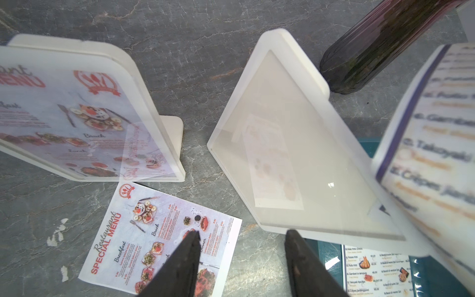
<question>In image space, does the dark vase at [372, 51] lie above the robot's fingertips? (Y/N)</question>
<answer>Y</answer>
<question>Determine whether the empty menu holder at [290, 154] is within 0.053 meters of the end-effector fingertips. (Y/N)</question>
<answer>N</answer>
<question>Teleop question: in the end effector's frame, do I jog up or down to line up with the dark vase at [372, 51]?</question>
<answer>up</answer>
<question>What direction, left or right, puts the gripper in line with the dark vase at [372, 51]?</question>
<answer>right</answer>
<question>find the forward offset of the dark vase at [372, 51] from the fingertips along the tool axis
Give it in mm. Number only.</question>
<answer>248</answer>
